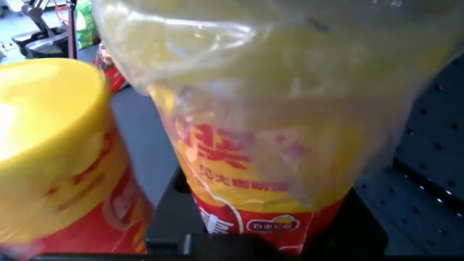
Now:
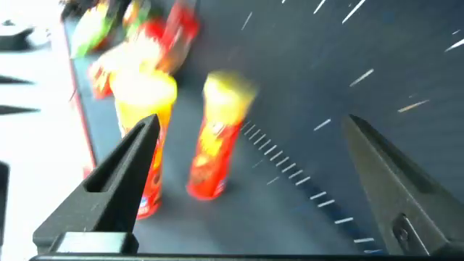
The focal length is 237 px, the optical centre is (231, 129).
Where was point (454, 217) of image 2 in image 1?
on the gripper
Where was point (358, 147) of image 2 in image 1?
on the gripper
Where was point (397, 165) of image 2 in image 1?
on the gripper
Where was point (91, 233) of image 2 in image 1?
on the gripper
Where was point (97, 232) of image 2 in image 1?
on the gripper
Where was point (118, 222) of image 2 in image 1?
on the gripper
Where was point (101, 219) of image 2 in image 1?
on the gripper
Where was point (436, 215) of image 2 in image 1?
on the gripper
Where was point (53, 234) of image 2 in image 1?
on the gripper
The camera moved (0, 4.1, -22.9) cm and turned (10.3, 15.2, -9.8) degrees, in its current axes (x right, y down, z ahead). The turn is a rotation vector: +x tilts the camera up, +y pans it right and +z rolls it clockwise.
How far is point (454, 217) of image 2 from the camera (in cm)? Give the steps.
Same point in image 1: it moves with the camera, so can't triangulate
Depth by eye ≈ 6.5 cm
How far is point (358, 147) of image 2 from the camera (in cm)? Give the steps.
Same point in image 1: it moves with the camera, so can't triangulate
Depth by eye ≈ 10.5 cm
